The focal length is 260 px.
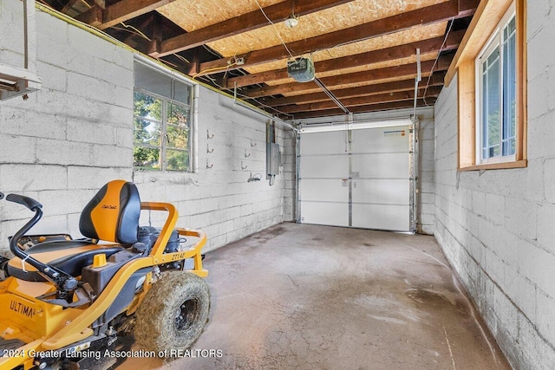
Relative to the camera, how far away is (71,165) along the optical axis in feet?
7.89

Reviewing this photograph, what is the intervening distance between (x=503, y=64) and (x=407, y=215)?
3.88 meters

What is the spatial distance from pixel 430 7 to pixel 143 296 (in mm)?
3326

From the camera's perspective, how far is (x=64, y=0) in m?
2.43

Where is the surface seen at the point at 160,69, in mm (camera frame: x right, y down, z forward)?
(-1495, -1478, 3336)

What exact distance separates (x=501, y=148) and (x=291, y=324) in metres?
2.28

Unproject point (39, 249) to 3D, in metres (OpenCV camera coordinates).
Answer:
(-1.41, 0.38, 1.54)

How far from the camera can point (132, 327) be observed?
1660mm

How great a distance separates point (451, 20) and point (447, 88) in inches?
57.8

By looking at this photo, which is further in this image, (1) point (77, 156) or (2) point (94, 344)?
(1) point (77, 156)

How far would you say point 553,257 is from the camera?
1.26 m

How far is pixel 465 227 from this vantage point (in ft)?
9.34

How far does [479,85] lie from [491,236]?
1.68 metres

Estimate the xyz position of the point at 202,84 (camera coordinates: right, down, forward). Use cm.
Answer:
(-113, -152, 393)

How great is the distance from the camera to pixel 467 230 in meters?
2.74

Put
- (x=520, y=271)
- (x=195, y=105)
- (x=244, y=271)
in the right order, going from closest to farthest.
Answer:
(x=520, y=271), (x=244, y=271), (x=195, y=105)

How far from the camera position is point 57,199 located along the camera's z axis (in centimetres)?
232

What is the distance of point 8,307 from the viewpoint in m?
1.36

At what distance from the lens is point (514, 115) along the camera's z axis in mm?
1969

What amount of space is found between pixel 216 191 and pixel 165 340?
9.43 feet

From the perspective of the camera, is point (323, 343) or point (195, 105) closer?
point (323, 343)

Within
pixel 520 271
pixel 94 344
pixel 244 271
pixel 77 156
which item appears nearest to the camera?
pixel 94 344
